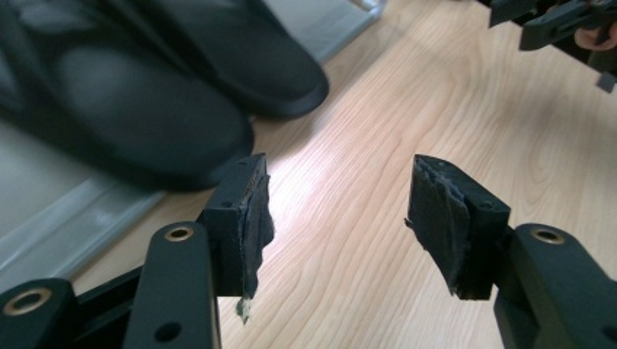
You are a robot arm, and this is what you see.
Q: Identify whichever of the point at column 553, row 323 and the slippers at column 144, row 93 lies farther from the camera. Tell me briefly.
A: The slippers at column 144, row 93 lies farther out.
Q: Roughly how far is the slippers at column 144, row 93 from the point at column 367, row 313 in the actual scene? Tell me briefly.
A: I get 0.211 m.
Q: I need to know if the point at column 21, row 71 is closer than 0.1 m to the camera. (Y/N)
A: N
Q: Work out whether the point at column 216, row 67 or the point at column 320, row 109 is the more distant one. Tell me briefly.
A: That's the point at column 320, row 109.
